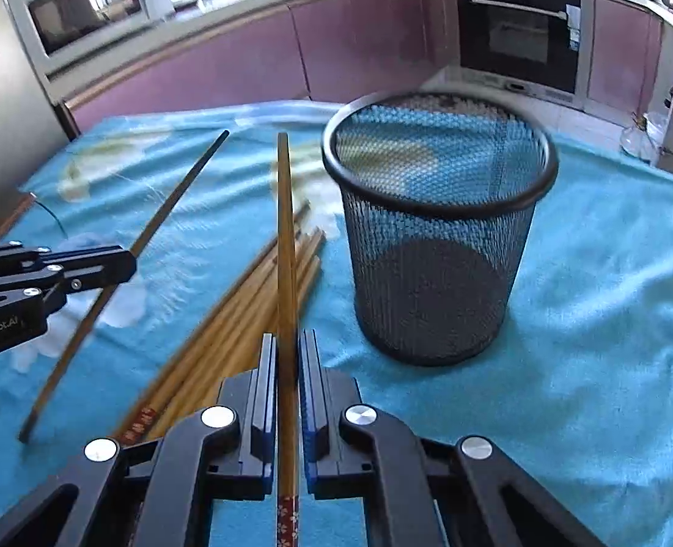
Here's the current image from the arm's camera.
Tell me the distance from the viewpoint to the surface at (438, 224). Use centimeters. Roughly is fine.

11 centimeters

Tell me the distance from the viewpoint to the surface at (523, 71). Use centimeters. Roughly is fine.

180 centimeters

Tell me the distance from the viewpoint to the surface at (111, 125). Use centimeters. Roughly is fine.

45 centimeters

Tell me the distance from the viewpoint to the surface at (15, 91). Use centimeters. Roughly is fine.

39 centimeters

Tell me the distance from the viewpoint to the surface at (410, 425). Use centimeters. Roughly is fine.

15 centimeters

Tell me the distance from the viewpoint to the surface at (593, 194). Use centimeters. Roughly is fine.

23 centimeters

